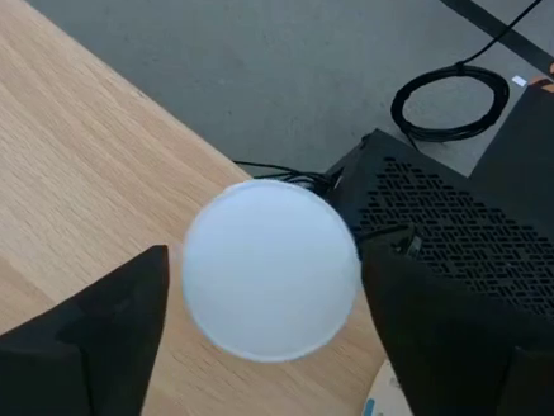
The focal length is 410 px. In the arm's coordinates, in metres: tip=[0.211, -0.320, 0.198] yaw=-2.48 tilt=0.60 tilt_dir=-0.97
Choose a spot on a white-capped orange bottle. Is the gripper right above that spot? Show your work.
White-capped orange bottle: pixel (270, 270)
Where the gripper would land: (264, 260)
Error right in the picture ≈ 0.000 m
Error up in the picture ≈ -0.004 m
Picture right, in the arm's axes = (cos(yaw), sin(yaw)) = (cos(-2.48), sin(-2.48)) = (-0.789, -0.614)
Picture up, in the arm's axes = (-sin(yaw), cos(yaw)) = (0.614, -0.789)
Move = error right * picture right + error up * picture up = 0.000 * (-0.789, -0.614) + (-0.004) * (0.614, -0.789) = (-0.002, 0.003) m
Target = tip + move = (0.211, -0.320) + (-0.002, 0.003) = (0.209, -0.317) m
Length of the move = sqrt((-0.002)^2 + 0.003^2) = 0.004 m
Lined up (within 0.02 m)? 0.004 < 0.02, so yes
